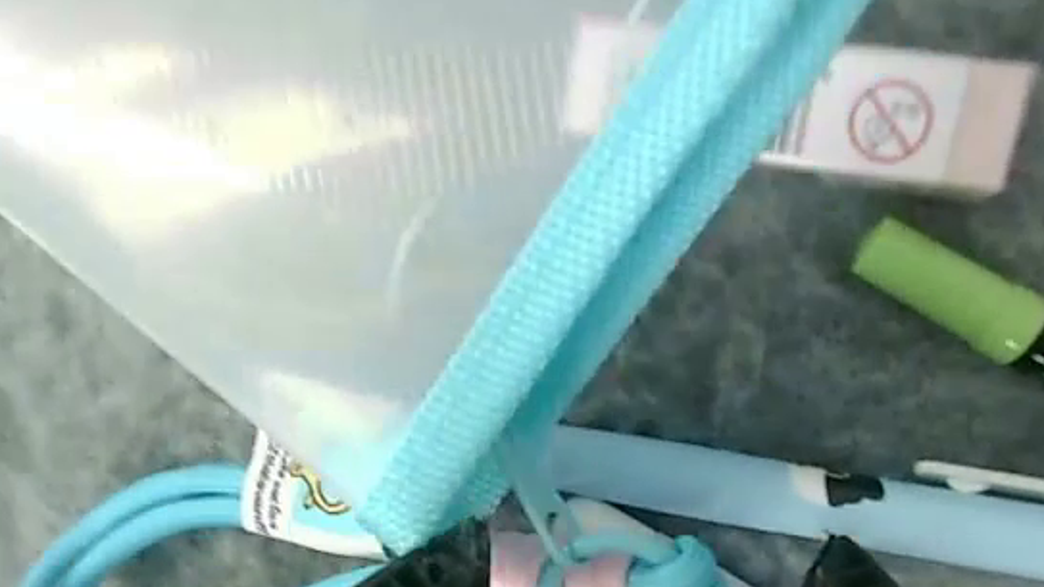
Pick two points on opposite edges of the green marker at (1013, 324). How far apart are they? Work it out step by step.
Physical size ≈ 1.1 cm
Opposite edges: (994, 362), (1032, 289)
Size in the image = √((1032 - 994)² + (362 - 289)²) = 82 px
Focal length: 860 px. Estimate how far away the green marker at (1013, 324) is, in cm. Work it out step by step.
Distance from the camera = focal length · physical size / size in the image = 860 · 1.1 / 82 = 11.5 cm
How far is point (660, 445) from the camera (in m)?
0.138
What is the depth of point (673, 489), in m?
0.138
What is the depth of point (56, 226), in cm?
16.3
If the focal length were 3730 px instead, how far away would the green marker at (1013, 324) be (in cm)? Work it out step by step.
Distance from the camera = focal length · physical size / size in the image = 3730 · 1.1 / 82 = 50.0 cm
